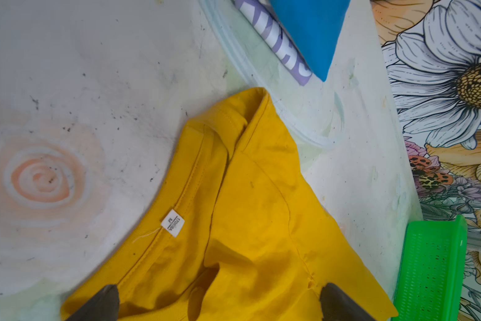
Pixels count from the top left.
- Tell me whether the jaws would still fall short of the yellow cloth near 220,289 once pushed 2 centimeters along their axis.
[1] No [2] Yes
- [2] Yes
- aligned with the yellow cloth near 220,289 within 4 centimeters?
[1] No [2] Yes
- [1] No
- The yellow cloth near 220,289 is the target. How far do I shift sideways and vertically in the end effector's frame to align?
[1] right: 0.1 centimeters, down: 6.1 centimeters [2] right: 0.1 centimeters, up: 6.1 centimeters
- [1] right: 0.1 centimeters, down: 6.1 centimeters
